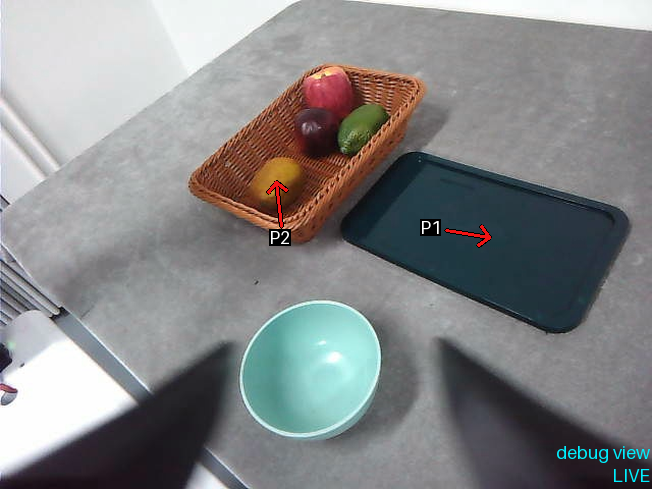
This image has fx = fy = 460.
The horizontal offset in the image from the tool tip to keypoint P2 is 6.7 centimetres left.
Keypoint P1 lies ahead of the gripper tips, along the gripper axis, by 34.7 centimetres.
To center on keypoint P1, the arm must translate right.
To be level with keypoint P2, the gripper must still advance 41.8 centimetres.
